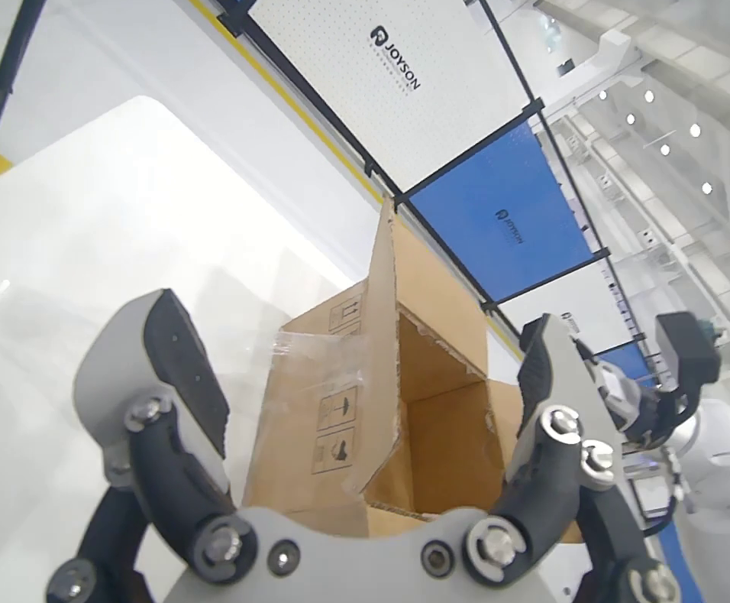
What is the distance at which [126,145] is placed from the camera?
432 millimetres

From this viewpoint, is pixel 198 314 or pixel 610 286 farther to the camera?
pixel 610 286

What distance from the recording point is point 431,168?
264.3 centimetres

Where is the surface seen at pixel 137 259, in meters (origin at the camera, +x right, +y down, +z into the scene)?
(-0.246, -0.046, 0.385)

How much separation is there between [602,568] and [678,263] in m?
6.70

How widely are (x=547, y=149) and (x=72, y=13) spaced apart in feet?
8.93

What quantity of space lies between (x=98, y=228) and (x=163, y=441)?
0.39 metres

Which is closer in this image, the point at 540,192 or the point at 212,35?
the point at 212,35

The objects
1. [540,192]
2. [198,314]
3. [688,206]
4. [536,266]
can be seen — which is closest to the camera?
[198,314]

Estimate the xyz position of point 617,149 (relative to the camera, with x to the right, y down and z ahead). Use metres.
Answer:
(4.059, -2.450, 5.786)

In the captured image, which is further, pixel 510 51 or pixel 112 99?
pixel 510 51

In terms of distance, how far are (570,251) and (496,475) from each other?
3199mm

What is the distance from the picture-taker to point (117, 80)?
1282mm

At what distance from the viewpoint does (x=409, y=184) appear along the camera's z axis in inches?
107.75

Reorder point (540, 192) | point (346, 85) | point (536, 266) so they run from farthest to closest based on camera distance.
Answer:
point (536, 266) → point (540, 192) → point (346, 85)

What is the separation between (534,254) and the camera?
3.20m

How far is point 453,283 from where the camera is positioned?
1.965 ft

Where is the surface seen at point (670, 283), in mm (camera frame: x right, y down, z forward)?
(4336, -260, 5080)

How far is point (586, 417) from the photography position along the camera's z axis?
8.7 cm

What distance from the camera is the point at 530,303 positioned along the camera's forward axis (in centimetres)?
364.0

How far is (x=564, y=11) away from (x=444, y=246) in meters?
5.13

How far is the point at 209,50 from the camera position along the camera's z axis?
182.4 cm

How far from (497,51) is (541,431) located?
262.9 centimetres
